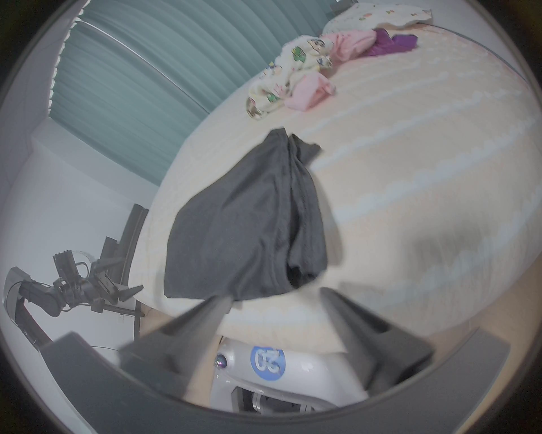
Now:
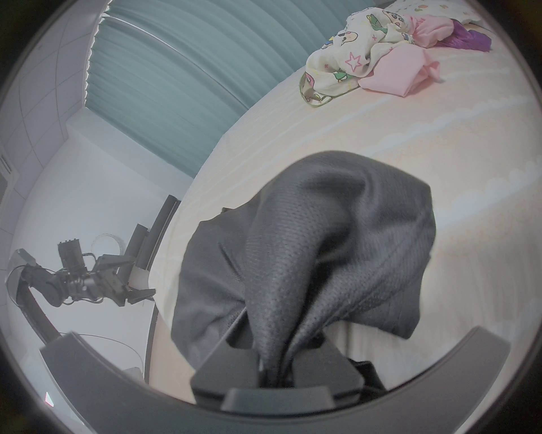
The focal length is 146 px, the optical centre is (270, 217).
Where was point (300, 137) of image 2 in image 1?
[245, 142]
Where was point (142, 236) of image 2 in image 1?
[112, 249]
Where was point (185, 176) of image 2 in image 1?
[150, 184]
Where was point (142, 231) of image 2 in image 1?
[112, 244]
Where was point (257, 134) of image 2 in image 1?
[217, 140]
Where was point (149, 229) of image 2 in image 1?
[118, 241]
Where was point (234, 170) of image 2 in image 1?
[201, 169]
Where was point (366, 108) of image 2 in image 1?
[284, 121]
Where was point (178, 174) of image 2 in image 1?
[142, 181]
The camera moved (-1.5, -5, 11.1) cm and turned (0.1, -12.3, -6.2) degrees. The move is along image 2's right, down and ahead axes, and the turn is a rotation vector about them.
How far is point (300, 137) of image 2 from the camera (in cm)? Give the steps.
Match in image 1: (245, 142)
Lens distortion: too large to triangulate
Depth ≈ 20.0 cm
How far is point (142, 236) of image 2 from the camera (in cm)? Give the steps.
Match in image 1: (112, 249)
Lens distortion: too large to triangulate
Depth ≈ 165.2 cm
